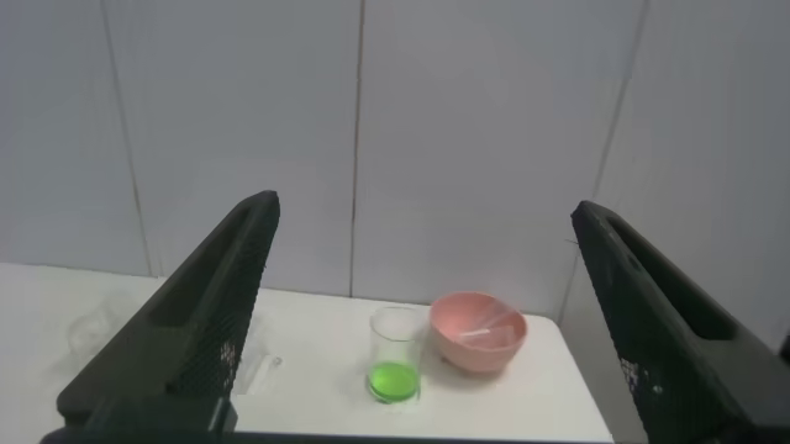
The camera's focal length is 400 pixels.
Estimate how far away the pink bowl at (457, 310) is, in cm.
60.4
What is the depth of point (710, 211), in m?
0.657
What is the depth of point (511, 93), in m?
0.610
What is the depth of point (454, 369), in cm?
60.9
